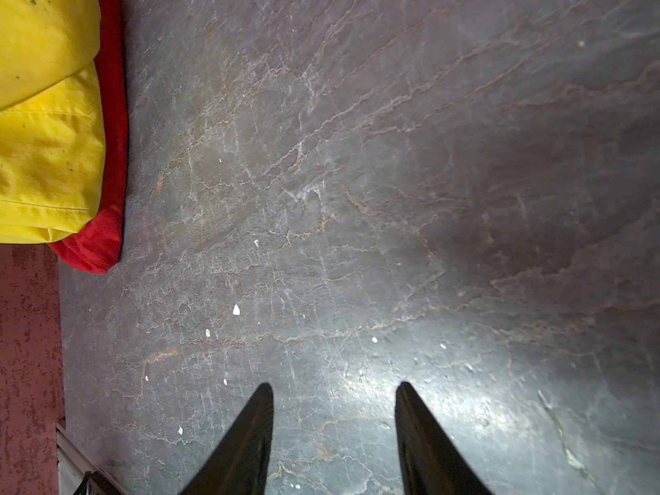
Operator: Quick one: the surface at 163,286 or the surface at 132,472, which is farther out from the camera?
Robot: surface at 132,472
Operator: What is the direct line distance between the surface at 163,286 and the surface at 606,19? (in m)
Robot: 0.369
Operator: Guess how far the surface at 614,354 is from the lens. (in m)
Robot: 0.109
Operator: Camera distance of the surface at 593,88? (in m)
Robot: 0.108
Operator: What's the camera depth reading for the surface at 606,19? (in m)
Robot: 0.105
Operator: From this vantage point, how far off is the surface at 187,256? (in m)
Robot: 0.274
